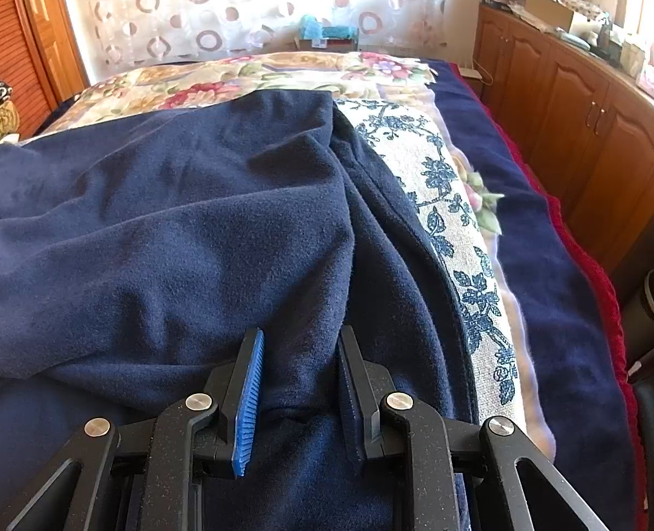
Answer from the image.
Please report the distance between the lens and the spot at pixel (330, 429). 9.9cm
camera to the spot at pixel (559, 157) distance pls 106.1cm
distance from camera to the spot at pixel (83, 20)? 124.5cm
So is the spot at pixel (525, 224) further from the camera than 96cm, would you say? no
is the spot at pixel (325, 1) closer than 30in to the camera no
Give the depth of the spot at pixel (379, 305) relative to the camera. 12.9cm
